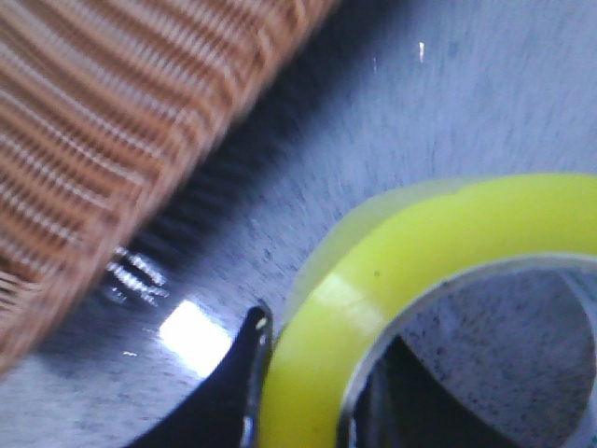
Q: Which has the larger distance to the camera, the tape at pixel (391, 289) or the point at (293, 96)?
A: point at (293, 96)
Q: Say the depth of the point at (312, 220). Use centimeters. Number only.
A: 22.0
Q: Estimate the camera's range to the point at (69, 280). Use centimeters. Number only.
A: 17.1
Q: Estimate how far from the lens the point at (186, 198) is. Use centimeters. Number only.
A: 22.7
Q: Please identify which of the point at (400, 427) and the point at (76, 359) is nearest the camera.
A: point at (400, 427)
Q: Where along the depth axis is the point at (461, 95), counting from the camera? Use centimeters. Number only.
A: 23.0
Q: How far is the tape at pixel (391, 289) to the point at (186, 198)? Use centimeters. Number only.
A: 16.7
